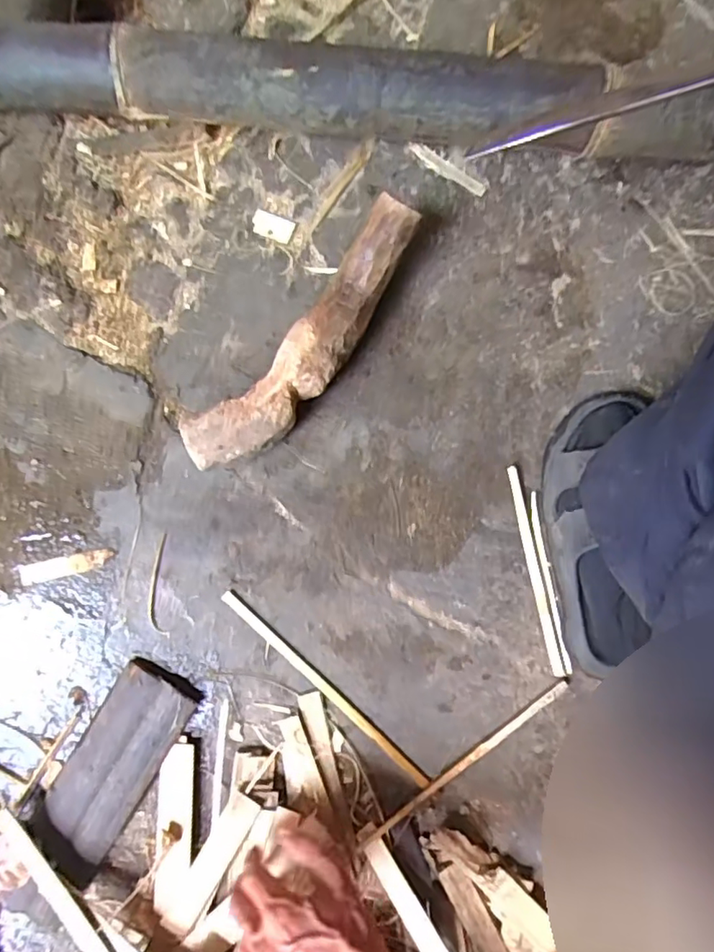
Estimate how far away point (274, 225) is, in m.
0.570
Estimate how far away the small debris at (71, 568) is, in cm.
53.9
